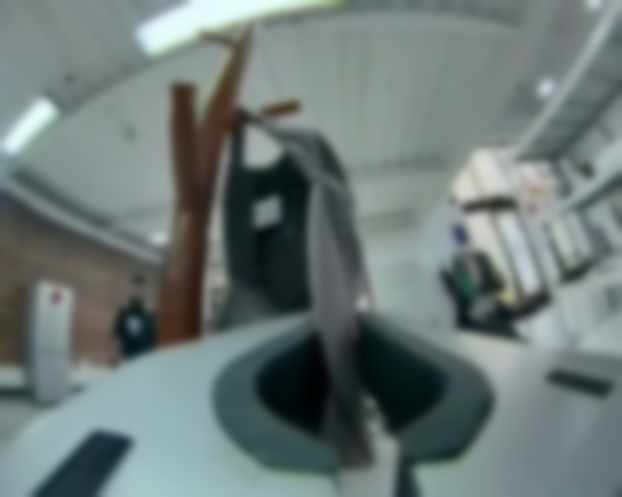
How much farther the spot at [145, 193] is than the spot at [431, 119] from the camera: 0.9 m.
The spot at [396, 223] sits 3.9 m from the camera.
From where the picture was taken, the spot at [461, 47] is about 1.0 m away.
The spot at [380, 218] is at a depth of 4.0 m.
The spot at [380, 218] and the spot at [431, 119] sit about 2.4 m from each other.
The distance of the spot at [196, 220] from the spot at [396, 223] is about 4.2 m.
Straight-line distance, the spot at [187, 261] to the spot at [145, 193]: 3.4 m.
